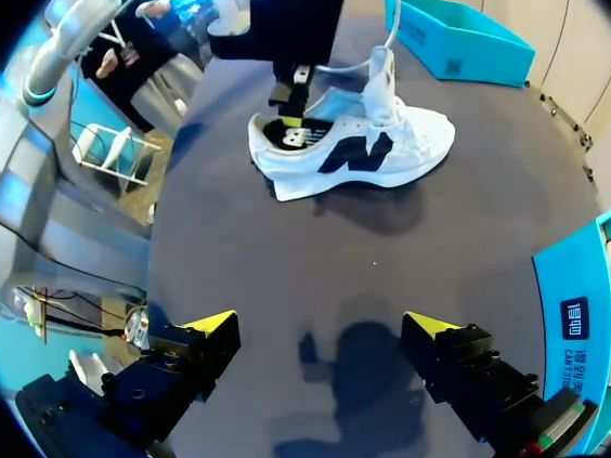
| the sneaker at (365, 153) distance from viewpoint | 0.258 m |
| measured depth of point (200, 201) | 0.377 m |
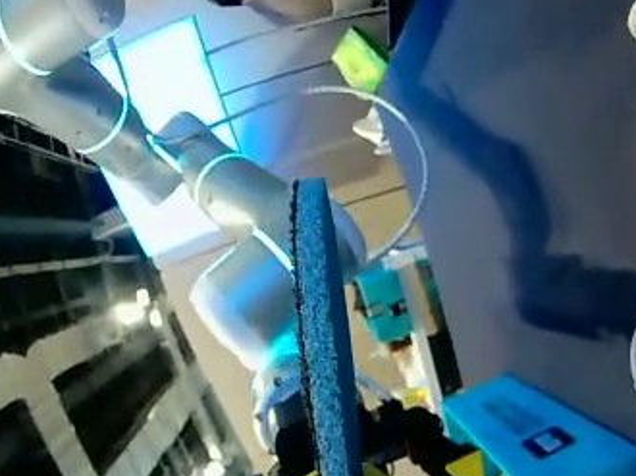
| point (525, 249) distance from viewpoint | 0.493 m |
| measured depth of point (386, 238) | 2.358 m |
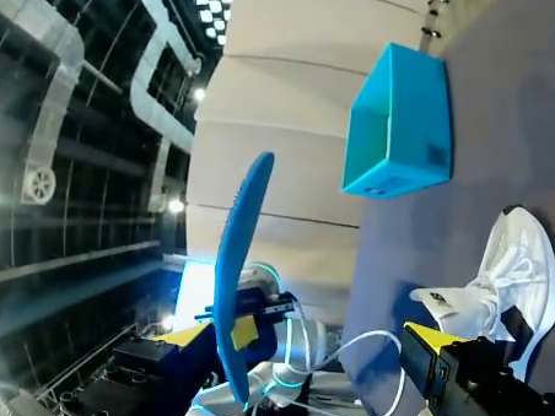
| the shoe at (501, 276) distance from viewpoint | 0.177 m |
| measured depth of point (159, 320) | 5.910 m |
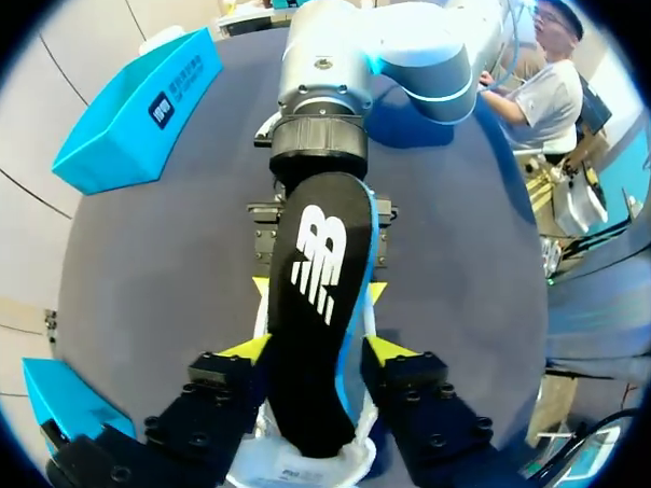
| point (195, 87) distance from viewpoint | 0.333 m |
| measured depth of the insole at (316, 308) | 0.120 m |
